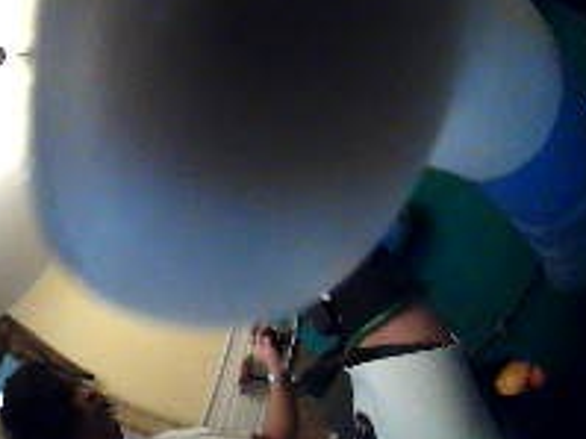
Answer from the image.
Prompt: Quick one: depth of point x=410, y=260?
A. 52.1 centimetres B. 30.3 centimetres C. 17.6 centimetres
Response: B.

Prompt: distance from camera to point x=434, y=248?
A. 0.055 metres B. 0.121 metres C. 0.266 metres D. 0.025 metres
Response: C.

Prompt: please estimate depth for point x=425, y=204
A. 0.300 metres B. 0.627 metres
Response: A.

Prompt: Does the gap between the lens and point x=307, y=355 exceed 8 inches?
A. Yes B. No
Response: A.

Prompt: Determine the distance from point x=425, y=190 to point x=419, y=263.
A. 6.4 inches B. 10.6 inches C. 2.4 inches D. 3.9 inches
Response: D.

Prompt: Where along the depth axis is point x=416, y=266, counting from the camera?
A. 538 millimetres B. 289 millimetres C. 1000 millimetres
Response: B.

